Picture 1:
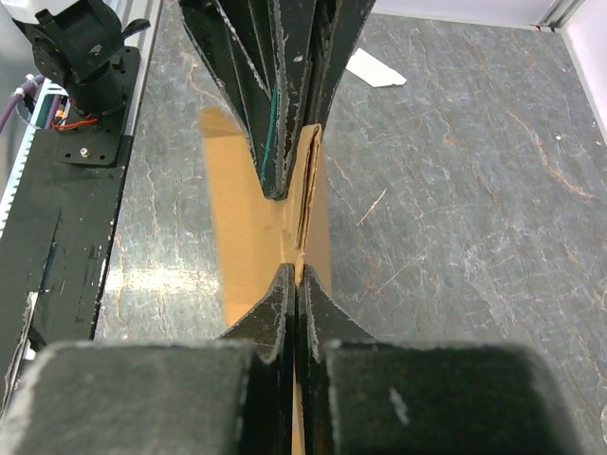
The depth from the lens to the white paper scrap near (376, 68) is 57.8cm.
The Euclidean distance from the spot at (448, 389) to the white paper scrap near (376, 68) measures 61.5cm.
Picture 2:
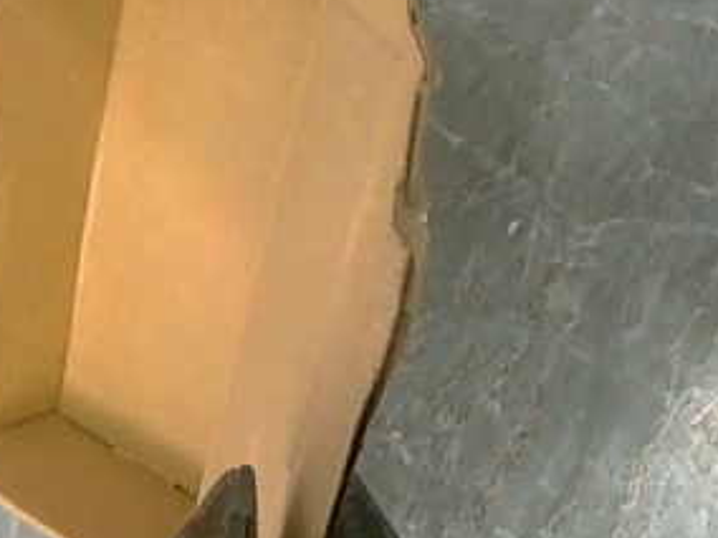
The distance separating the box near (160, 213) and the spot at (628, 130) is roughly 14.4cm.
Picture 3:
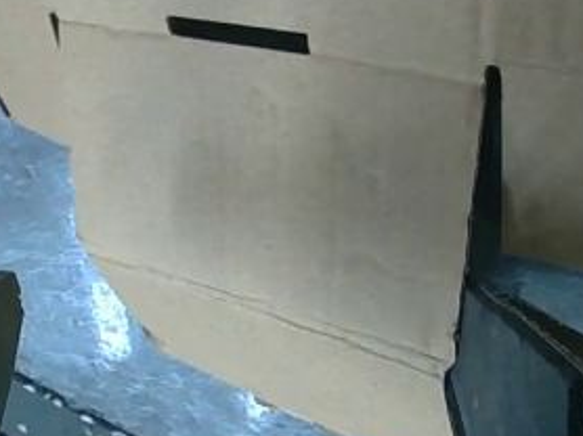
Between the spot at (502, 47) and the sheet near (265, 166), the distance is 5.9cm.
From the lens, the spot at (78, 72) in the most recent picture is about 18.8cm away.
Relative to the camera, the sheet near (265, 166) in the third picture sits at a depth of 17.2cm.
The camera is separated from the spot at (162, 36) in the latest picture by 16.8cm.
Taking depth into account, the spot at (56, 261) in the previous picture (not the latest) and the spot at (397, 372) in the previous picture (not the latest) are 12.1cm apart.
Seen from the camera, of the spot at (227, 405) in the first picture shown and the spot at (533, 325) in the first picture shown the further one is the spot at (533, 325) in the first picture shown.
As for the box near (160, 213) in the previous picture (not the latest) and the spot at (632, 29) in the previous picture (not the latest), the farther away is the box near (160, 213) in the previous picture (not the latest).
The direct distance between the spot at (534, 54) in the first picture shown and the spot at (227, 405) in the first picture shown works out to 80.1cm.
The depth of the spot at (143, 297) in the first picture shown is 40.4cm.
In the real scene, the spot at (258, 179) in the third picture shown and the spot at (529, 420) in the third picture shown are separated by 8.2cm, point to point.
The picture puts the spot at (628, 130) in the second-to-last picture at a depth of 25.2cm.
